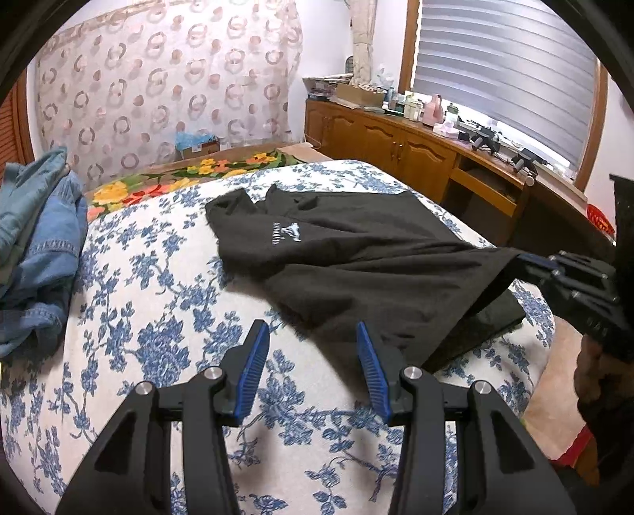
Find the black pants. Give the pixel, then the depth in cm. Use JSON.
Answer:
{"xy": [357, 254], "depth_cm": 20.2}

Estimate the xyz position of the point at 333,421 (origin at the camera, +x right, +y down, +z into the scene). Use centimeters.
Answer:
(1.1, 10.1, 13.1)

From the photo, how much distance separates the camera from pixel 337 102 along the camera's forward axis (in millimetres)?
1608

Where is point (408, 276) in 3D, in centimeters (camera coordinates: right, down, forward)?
(7.1, 1.0, 17.6)

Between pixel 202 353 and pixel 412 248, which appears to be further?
pixel 412 248

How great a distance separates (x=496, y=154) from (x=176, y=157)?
2.24 metres

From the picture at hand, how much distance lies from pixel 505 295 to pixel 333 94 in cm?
203.3

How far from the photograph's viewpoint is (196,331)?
169 millimetres

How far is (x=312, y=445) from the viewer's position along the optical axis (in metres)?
0.12

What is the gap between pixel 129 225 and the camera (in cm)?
26.3

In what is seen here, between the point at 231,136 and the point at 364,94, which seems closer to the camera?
the point at 364,94

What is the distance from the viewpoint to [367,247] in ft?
0.68

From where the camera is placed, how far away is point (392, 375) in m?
0.07

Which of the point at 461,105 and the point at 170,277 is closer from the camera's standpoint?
the point at 170,277

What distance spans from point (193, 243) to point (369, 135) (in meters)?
1.57

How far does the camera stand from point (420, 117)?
134.2 cm

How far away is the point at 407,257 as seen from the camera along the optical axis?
18.8 centimetres

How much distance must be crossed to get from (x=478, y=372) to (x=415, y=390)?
0.476 ft
